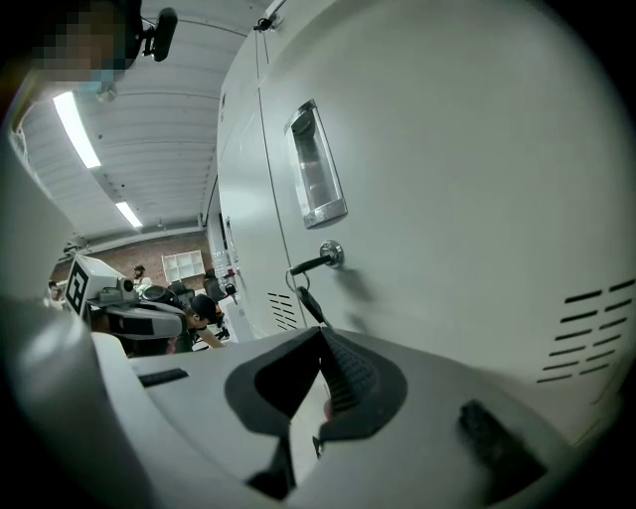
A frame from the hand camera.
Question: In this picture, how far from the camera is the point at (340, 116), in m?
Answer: 0.085 meters.

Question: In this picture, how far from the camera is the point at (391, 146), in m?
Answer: 0.070 meters.

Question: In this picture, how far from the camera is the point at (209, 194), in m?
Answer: 2.765 meters.

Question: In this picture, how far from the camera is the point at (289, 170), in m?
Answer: 0.135 meters.

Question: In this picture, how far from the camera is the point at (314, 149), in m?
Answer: 0.108 meters.

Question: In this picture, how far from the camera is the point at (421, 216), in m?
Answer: 0.068 meters.

